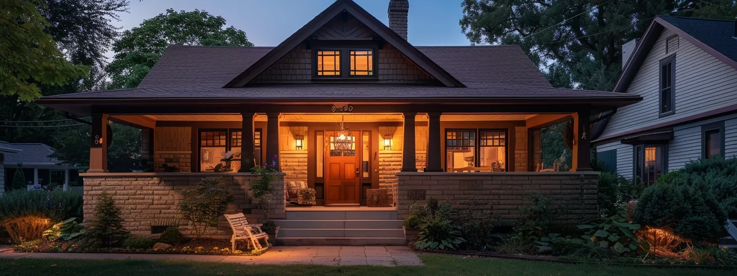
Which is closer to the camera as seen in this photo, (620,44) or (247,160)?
(247,160)

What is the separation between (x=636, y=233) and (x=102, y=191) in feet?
37.2

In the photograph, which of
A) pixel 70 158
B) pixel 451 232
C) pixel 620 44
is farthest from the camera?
pixel 620 44

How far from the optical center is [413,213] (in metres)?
11.5

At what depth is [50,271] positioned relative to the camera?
25.4 ft

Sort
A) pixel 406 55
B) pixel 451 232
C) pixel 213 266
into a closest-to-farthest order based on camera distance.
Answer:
pixel 213 266
pixel 451 232
pixel 406 55

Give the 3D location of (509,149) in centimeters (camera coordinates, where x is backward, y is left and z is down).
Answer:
(-1546, -410, 34)

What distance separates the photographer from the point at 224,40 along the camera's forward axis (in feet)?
84.3

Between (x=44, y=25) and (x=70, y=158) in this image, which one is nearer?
(x=44, y=25)

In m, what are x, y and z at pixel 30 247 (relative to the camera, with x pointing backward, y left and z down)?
(-10.31, 6.92, 2.24)

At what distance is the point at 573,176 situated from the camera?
39.7 feet

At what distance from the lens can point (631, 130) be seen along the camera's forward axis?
18867 millimetres

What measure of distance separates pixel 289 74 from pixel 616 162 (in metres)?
13.4

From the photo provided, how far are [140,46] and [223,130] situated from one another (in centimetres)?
1271

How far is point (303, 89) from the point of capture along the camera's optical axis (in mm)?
12981

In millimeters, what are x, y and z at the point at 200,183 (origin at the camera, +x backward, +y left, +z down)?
(-11258, 3694, 990)

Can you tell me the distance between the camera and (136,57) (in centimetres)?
2429

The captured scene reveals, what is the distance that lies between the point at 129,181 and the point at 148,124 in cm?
274

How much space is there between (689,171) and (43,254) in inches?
578

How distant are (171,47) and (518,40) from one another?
22.7m

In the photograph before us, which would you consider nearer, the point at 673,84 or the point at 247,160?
the point at 247,160

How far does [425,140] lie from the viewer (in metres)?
15.3

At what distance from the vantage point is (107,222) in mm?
10689
